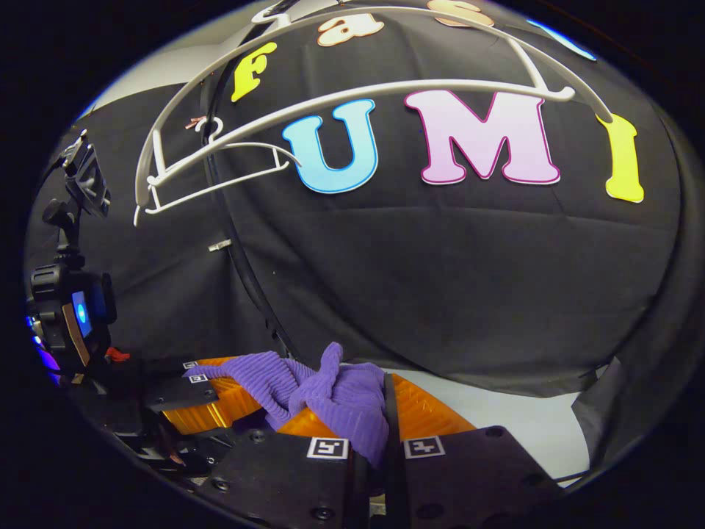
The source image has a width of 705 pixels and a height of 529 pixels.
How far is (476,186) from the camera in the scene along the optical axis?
430mm

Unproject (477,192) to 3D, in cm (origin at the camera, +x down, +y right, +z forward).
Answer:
(-18.1, 26.9, 43.5)

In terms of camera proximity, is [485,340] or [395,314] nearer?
[485,340]

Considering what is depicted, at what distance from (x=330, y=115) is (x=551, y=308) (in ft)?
2.756

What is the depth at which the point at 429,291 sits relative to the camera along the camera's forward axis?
1.996 ft

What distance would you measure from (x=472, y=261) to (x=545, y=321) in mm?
286

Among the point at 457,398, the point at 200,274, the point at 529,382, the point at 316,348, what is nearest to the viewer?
the point at 529,382

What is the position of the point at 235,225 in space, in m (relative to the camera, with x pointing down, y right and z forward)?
(-0.181, -0.476, 0.849)

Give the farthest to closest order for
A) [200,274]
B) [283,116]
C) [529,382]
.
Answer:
[200,274] → [529,382] → [283,116]

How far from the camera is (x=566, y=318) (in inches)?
15.76

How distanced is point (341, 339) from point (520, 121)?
41.36 inches

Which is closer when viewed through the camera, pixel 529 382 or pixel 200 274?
pixel 529 382

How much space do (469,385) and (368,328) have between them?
452mm

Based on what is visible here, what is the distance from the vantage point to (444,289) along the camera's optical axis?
1.905 ft

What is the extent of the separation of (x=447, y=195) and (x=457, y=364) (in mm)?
607

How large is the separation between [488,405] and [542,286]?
478 mm

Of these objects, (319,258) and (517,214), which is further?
(319,258)

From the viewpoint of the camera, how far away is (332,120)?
54.1cm

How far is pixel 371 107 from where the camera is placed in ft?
1.550

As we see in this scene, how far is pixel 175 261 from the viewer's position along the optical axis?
0.765 m

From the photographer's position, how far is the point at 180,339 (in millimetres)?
839

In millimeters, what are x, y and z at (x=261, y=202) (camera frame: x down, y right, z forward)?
(-269, -354, 821)

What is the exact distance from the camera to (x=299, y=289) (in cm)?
95.6
